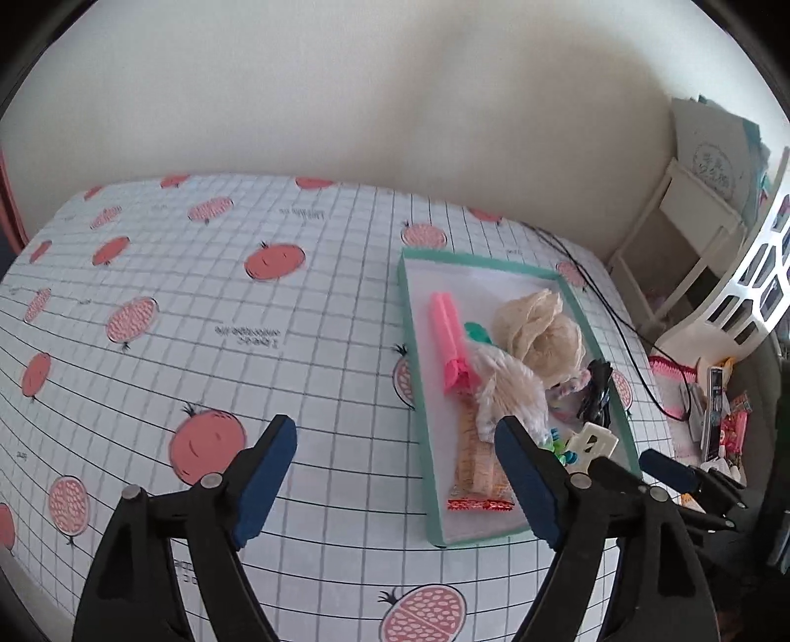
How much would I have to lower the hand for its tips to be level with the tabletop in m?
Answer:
0.108 m
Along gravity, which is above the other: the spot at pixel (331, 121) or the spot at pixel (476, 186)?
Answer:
the spot at pixel (331, 121)
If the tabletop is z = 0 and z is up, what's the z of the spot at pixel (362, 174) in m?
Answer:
0.000 m
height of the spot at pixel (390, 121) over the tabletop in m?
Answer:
0.108 m
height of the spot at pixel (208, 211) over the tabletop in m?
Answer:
0.000 m
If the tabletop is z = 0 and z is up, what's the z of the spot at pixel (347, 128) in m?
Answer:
0.084 m
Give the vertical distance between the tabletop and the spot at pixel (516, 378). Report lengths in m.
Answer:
0.056 m
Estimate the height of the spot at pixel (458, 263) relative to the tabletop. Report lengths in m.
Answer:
0.018 m
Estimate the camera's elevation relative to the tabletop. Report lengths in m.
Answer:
0.232 m
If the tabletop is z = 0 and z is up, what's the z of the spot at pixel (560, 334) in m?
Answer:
0.061 m
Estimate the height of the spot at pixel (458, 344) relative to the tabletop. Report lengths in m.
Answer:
0.026 m
